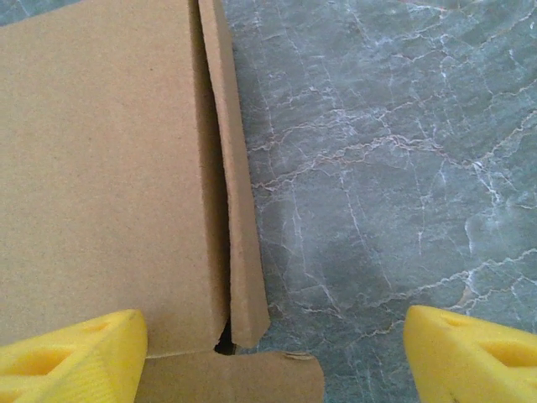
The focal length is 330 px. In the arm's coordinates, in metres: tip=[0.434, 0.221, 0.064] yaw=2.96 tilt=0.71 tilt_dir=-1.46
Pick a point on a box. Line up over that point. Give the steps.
Box: pixel (127, 199)
Where the gripper would land: (298, 306)
Error right in the picture ≈ -0.051 m
Error up in the picture ≈ 0.038 m
Picture right, in the arm's axes = (cos(yaw), sin(yaw)) = (cos(2.96), sin(2.96)) = (-0.984, 0.181)
Picture up, in the arm's axes = (-sin(yaw), cos(yaw)) = (-0.181, -0.984)
Move = error right * picture right + error up * picture up = -0.051 * (-0.984, 0.181) + 0.038 * (-0.181, -0.984) = (0.043, -0.047) m
Target = tip + move = (0.434, 0.221) + (0.043, -0.047) = (0.477, 0.174) m
Length of the move = sqrt(0.043^2 + (-0.047)^2) = 0.064 m
Lined up before the move (within 0.02 m)? 0.064 >= 0.02, so no
